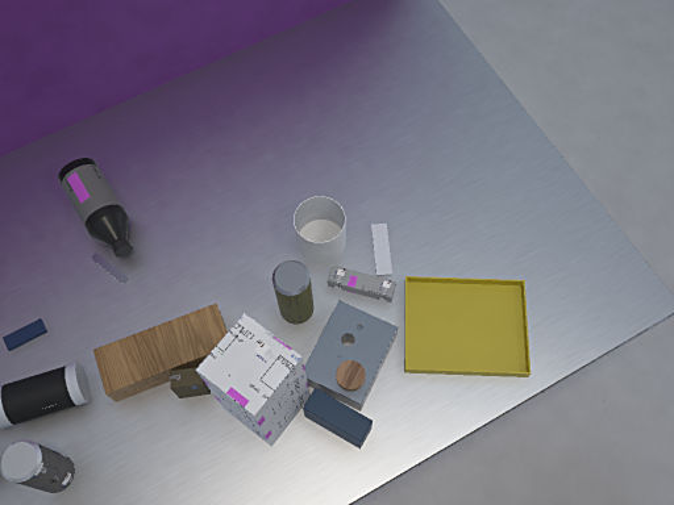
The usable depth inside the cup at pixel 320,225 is 7.8 cm.
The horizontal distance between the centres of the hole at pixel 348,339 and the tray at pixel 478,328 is 18.1 cm.
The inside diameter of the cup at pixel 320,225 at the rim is 7.7 cm.
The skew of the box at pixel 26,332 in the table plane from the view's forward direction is 62°.
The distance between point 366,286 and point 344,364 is 14.4 cm.
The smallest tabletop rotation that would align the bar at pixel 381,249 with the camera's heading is 3°.
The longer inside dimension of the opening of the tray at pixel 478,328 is 17.8 cm.
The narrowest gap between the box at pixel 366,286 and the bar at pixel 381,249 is 0.9 cm.
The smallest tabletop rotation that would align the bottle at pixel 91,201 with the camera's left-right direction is 57°.
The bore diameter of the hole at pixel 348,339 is 2.0 cm.
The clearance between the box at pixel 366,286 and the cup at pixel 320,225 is 1.5 cm.
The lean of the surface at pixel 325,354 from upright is 90°.
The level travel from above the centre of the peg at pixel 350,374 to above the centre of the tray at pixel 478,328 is 19.6 cm.
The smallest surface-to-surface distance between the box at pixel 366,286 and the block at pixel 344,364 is 3.3 cm.
